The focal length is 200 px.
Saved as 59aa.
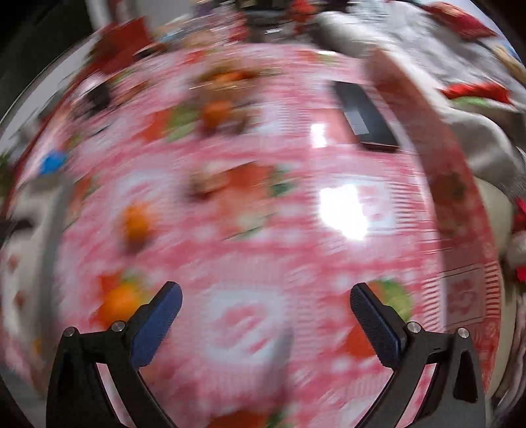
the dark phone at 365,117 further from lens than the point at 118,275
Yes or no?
yes
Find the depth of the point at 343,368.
15.2 centimetres
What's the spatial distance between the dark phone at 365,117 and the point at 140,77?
49.5 centimetres
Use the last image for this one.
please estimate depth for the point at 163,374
14.1 centimetres
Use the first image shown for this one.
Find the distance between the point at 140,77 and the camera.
32.0 centimetres
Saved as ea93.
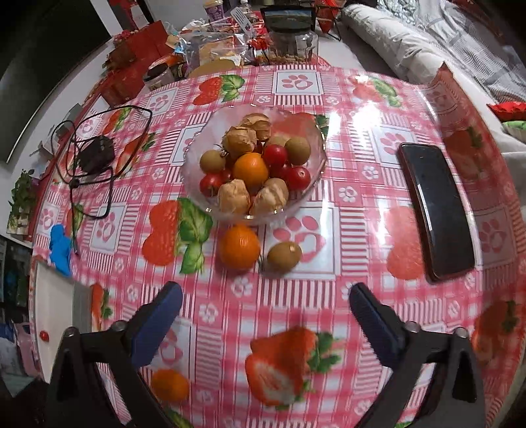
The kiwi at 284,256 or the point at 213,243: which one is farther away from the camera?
the point at 213,243
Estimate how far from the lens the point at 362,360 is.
13.8 centimetres
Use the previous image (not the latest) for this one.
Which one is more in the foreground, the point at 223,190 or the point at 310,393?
the point at 310,393
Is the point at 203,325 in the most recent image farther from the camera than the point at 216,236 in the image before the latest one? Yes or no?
no
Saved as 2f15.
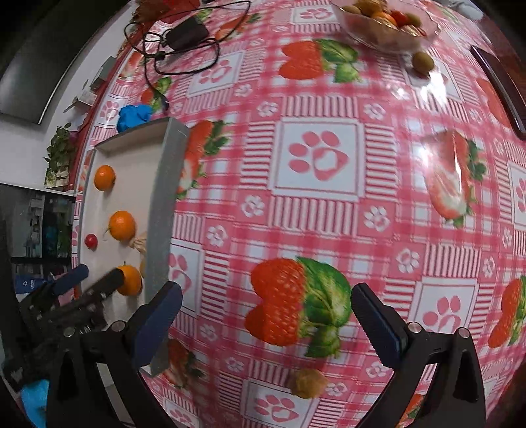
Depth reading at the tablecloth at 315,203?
15.0 centimetres
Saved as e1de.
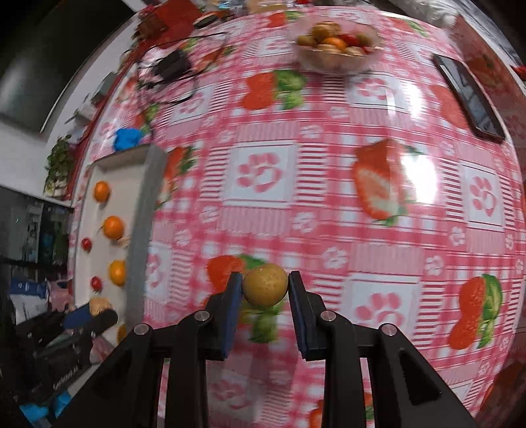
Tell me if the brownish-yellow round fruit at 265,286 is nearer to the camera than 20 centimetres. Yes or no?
yes
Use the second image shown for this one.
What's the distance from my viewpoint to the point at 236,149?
17.3 centimetres
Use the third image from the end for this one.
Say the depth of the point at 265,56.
51.1 centimetres
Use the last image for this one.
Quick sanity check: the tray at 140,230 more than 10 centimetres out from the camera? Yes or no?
yes
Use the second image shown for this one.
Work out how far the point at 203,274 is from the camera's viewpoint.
18.4 centimetres
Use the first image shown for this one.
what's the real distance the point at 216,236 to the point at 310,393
18.6 centimetres
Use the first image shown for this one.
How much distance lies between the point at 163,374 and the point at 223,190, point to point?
20.7 centimetres
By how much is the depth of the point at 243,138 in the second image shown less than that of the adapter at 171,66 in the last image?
10.2 centimetres
